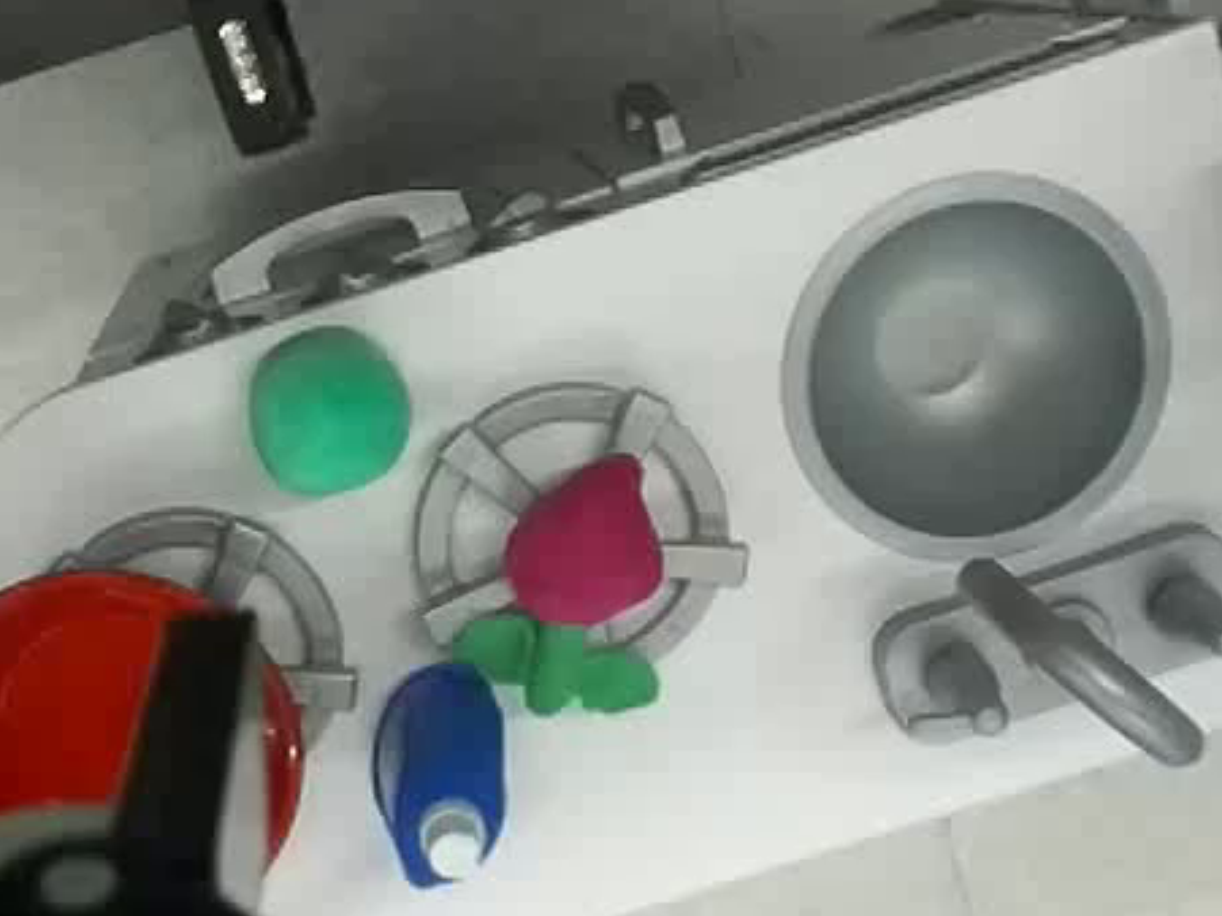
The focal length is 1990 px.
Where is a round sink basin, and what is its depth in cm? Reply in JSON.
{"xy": [982, 361], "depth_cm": 89.0}
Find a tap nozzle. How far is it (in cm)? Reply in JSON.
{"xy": [1079, 665], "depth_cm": 75.3}
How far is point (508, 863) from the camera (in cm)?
89.6
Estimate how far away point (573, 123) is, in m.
1.29
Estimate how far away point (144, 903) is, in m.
0.11
